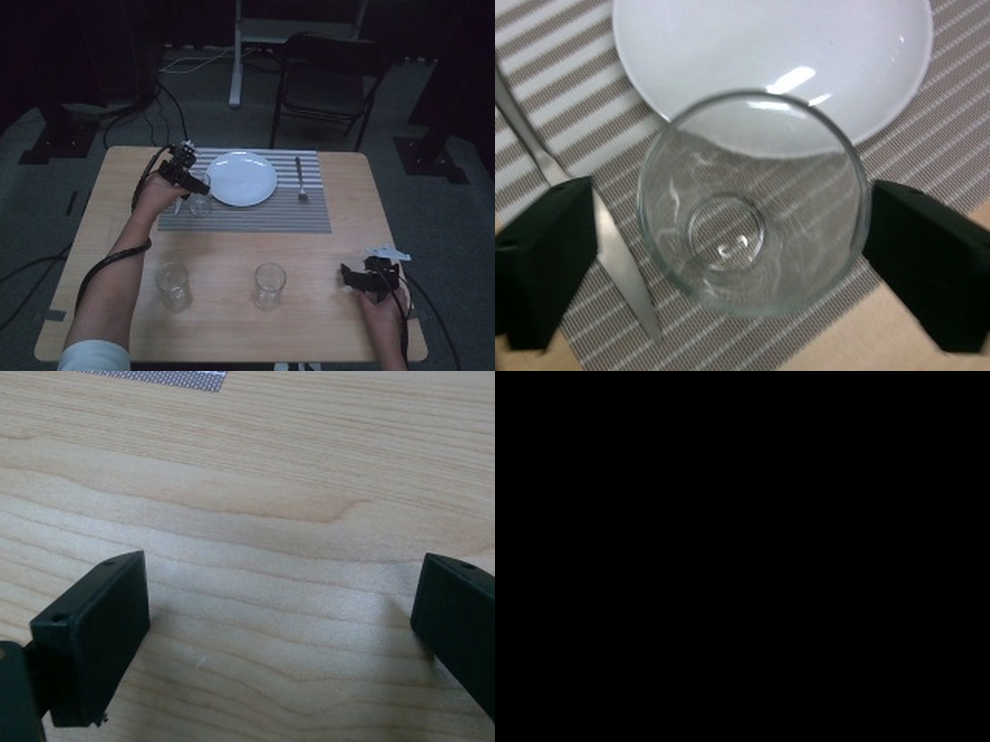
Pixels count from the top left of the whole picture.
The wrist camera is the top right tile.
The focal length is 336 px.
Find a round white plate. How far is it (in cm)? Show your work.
Pixel: (772, 47)
Endpoints: (625, 71), (924, 71)
Apparent size = 924 - 625 = 299 px
Real size ~ 18.2 cm
Depth = focal length * real size / apparent size = 336 * 18.2 / 299 = 20.5 cm
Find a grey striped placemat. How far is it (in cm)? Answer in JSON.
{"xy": [957, 116], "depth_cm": 21.3}
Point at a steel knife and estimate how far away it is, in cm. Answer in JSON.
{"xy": [545, 158], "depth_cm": 20.6}
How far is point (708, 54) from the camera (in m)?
0.220
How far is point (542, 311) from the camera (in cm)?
7.0
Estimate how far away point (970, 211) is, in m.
0.199
